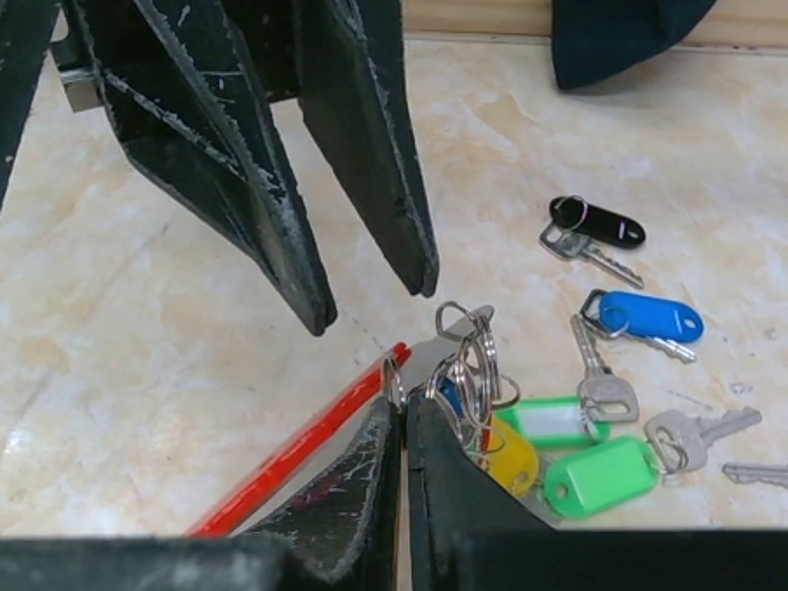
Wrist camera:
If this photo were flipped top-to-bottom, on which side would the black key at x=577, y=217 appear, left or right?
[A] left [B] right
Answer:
[B] right
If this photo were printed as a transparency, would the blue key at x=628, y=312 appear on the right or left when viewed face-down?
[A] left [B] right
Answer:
[A] left
